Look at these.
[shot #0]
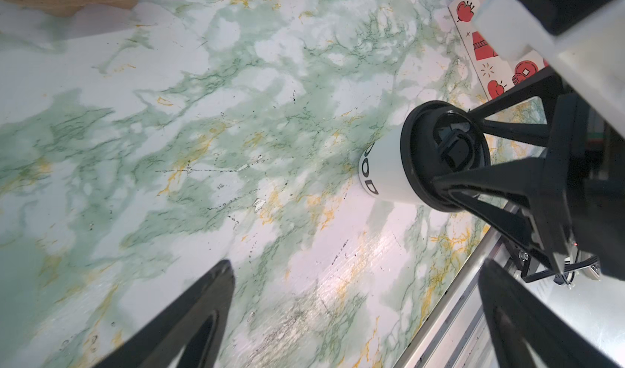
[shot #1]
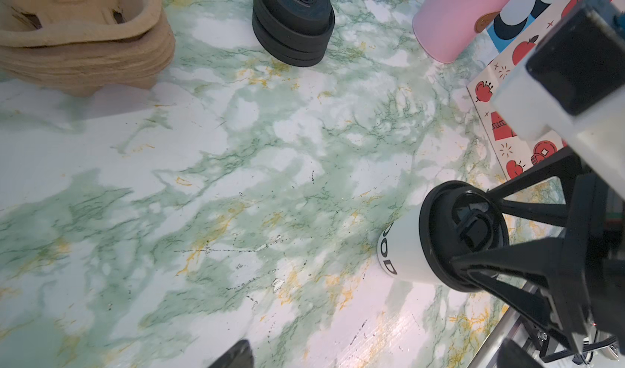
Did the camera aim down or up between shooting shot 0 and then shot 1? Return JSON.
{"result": "up"}

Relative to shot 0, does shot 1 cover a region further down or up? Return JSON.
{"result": "up"}

